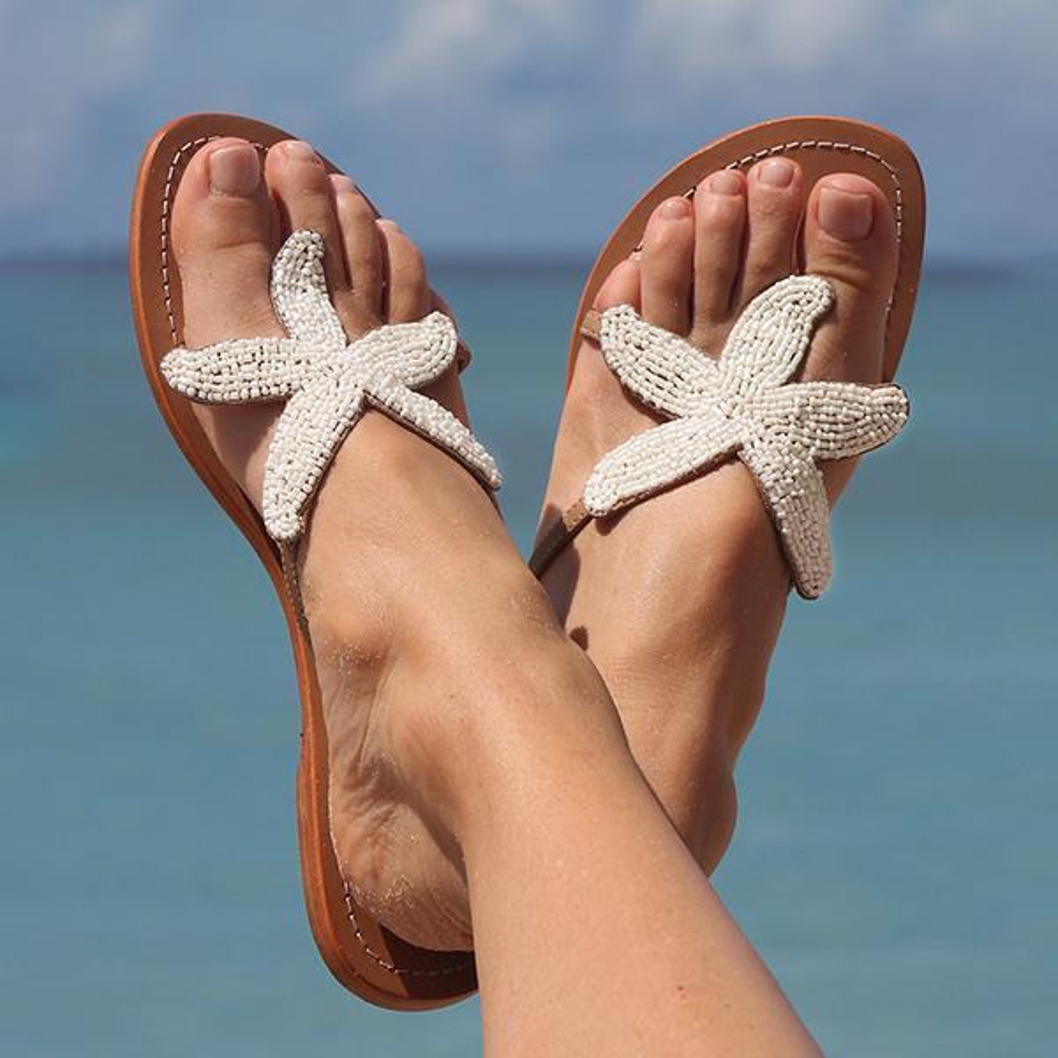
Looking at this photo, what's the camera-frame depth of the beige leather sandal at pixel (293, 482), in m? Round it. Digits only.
0.83

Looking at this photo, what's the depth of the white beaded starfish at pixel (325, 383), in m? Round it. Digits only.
0.84

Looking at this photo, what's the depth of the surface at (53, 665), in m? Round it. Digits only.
1.03

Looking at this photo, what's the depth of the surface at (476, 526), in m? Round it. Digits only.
0.79

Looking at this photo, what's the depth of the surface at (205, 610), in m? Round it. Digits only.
1.06

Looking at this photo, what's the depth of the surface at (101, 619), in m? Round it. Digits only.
1.05

